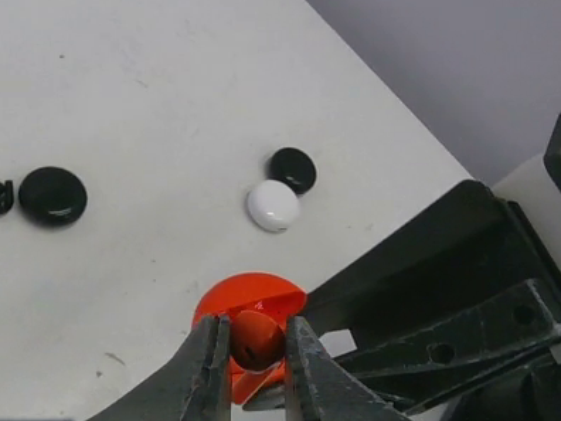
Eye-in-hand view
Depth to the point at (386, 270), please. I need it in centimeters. ~23.2 centimeters
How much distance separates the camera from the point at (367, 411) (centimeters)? ~8.2 centimeters
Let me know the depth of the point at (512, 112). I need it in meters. ~0.690 meters
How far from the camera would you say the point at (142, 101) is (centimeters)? ~51.7 centimeters
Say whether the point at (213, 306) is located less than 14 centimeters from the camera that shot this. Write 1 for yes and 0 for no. 0
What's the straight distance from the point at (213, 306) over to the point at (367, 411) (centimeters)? ~12.9 centimeters
